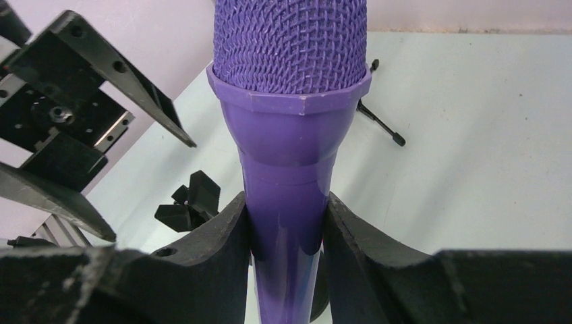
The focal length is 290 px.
Range to the point at [61, 182]?
Answer: 24.5 centimeters
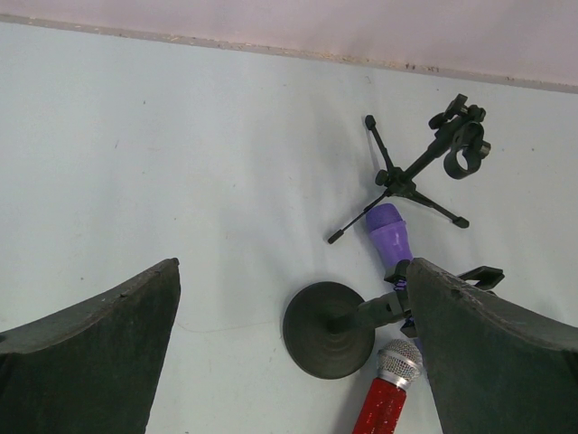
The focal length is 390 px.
Range to the point at [250, 131]?
Answer: 53.3 centimeters
